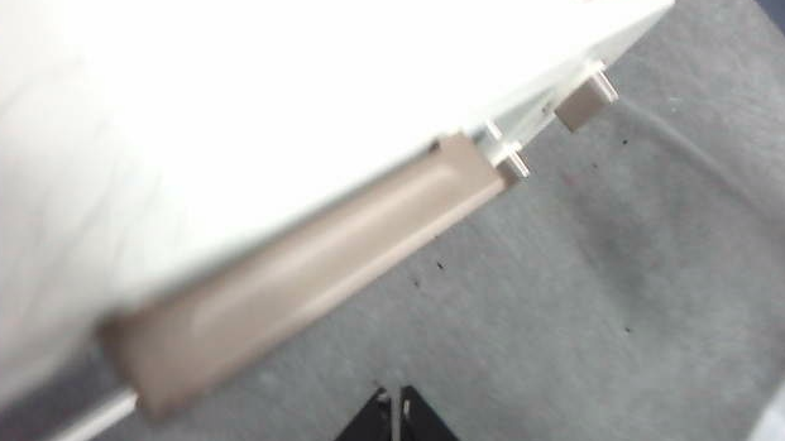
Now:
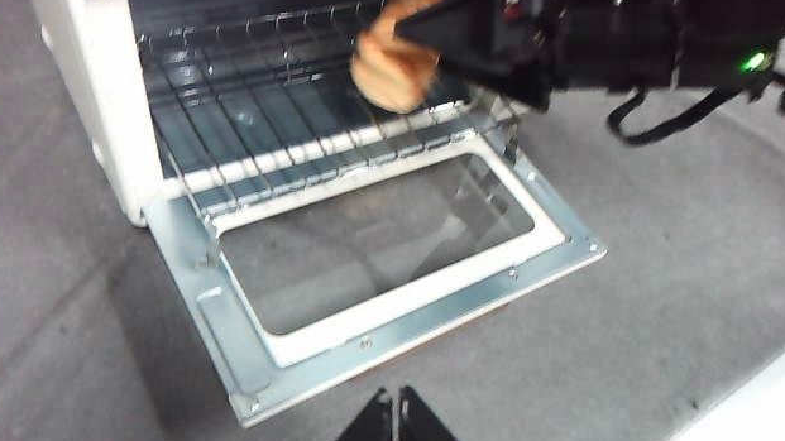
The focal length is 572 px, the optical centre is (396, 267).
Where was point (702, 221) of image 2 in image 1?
[658, 302]
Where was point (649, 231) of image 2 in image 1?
[608, 328]
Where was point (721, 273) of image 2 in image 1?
[678, 369]
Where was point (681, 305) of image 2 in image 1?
[643, 423]
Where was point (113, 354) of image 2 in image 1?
out of view
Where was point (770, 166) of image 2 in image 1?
[718, 210]
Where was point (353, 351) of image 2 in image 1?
out of view
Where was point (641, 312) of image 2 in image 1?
out of view
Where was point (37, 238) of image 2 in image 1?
out of view
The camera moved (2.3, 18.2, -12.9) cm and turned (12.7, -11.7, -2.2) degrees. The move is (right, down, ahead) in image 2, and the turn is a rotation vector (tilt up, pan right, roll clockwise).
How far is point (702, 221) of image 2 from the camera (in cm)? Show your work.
Match in image 1: (658, 302)
Lens distortion: small
Corrected for the turn = (658, 302) rotated by (-12.7, 11.7, 2.2) degrees = (829, 462)
Shift in y = 462 - 221 = 241 px
Pixels from centre = 462 - 267 = 195 px
Depth = (focal length × move down - pixels from centre × move ahead) / shift = (572 × 18.2 - 195 × (-12.9)) / 241 = (10410.4 - (-2515.5)) / 241 = 12925.9 / 241 = 53.6 cm
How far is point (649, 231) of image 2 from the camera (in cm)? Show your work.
Match in image 1: (608, 328)
Lens distortion: small
Corrected for the turn = (608, 328) rotated by (-12.7, 11.7, 2.2) degrees = (766, 489)
Shift in y = 489 - 231 = 258 px
Pixels from centre = 489 - 267 = 222 px
Depth = (focal length × move down - pixels from centre × move ahead) / shift = (572 × 18.2 - 222 × (-12.9)) / 258 = (10410.4 - (-2863.8)) / 258 = 13274.2 / 258 = 51.5 cm
